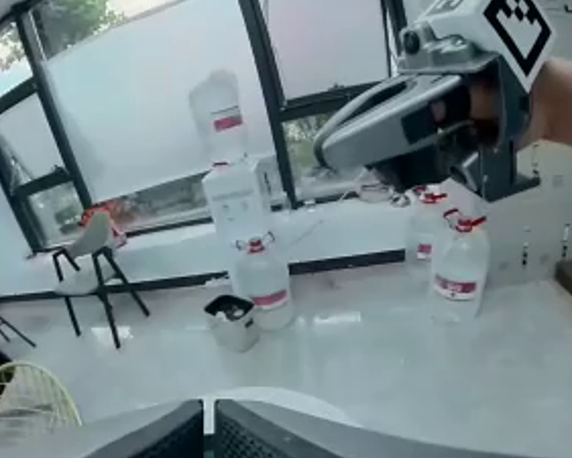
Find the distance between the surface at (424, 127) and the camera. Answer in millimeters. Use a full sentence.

The depth of the surface at (424, 127) is 203 millimeters.

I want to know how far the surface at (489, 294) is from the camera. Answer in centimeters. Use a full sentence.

Relative to the camera, the surface at (489, 294) sits at a depth of 191.5 centimeters.

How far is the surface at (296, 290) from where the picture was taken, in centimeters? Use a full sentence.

Measured from the camera, the surface at (296, 290) is 224.2 centimeters away.

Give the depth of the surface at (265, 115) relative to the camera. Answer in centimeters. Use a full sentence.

The surface at (265, 115) sits 241.3 centimeters from the camera.

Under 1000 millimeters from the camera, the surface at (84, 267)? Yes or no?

No.

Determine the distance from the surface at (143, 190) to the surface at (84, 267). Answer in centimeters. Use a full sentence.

A string stretched from the surface at (143, 190) to the surface at (84, 267) would measure 93.2 centimeters.

